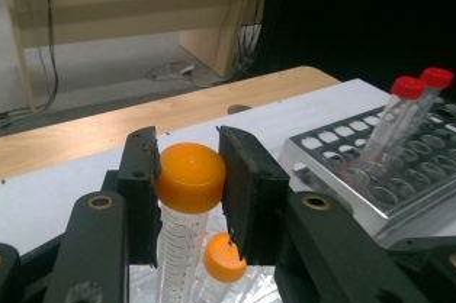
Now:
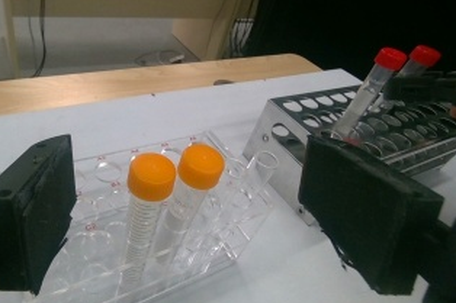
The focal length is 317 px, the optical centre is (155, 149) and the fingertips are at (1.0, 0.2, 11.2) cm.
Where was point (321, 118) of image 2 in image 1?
[343, 151]
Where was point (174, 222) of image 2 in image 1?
out of view
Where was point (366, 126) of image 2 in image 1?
[393, 158]
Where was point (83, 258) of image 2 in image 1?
out of view
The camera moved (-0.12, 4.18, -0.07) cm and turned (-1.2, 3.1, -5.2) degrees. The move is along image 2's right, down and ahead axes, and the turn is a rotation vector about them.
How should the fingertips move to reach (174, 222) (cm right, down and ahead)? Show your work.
Match in image 1: out of view, so can't triangulate
Depth ~ 17.3 cm
Right of the camera = (x - centre x) * depth / focal length = (174 - 155) * 17.3 / 317 = 1.0 cm
Down from the camera = (y - centre y) * depth / focal length = (222 - 149) * 17.3 / 317 = 4.0 cm
From the fingertips = (right, down, depth) - fingertips = (1.0, 4.0, 17.3) - (1.0, 0.2, 11.2) = (0.0, 3.8, 6.1) cm
Between the fingers? no
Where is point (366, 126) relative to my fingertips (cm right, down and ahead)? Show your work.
Match in image 1: (393, 158)
Lens distortion: small
Corrected for the turn = (393, 158) rotated by (1.2, -3.1, 5.2) degrees = (366, 171)
Shift in y = 171 - 126 = 45 px
Pixels from centre = 171 - 149 = 22 px
Depth = (focal length * move down - pixels from centre * move ahead) / shift = (317 * 4.18 - 22 * (-0.07)) / 45 = (1325.06 - (-1.54)) / 45 = 1326.6 / 45 = 29.5 cm
Right of the camera ~ 19.9 cm
Down from the camera ~ -2.1 cm
From the fingertips = (right, down, depth) - fingertips = (19.9, -2.1, 29.5) - (1.0, 0.2, 11.2) = (18.9, -2.3, 18.3) cm
Between the fingers? no
